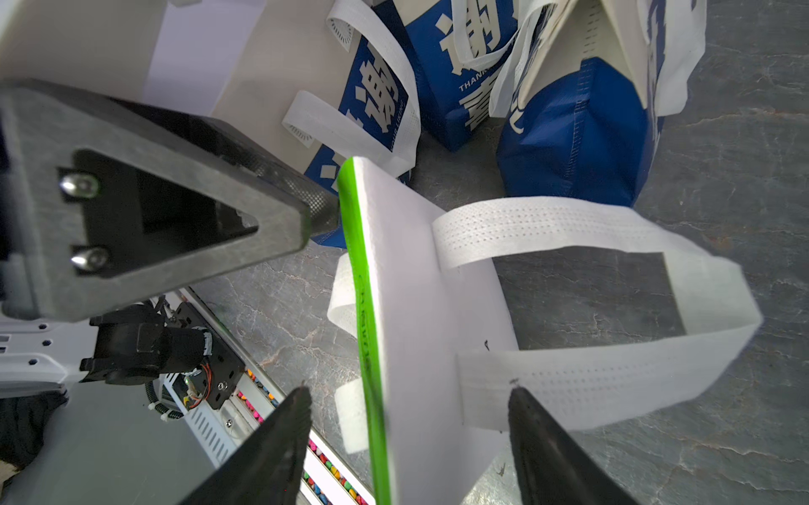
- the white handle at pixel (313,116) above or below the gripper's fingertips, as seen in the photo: above
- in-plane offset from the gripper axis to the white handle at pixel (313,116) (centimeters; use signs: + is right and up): [-6.9, 7.4]
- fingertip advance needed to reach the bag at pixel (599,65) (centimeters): 15.9
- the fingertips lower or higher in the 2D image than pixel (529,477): higher
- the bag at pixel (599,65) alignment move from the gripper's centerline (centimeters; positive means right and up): [12.8, 10.4]
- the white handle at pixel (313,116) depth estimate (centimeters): 20.4
